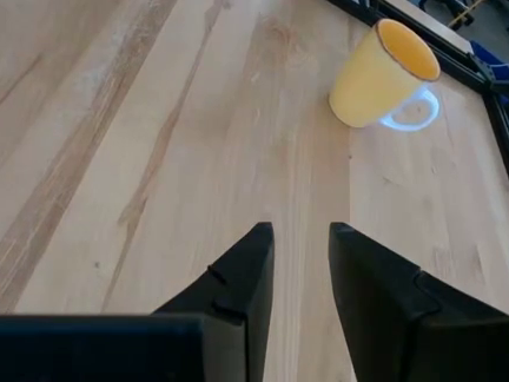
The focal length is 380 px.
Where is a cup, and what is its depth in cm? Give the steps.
Position in the image: (390, 70)
Edges: (350, 56), (435, 117)
Size in the image = √((435 − 350)² + (117 − 56)²) = 105 px
Real size ≈ 11.3 cm
Depth = focal length × real size / size in the image = 380 × 11.3 / 105 = 40.9 cm
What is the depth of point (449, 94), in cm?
62.9
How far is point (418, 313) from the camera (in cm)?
5.9
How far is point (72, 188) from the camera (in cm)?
26.4
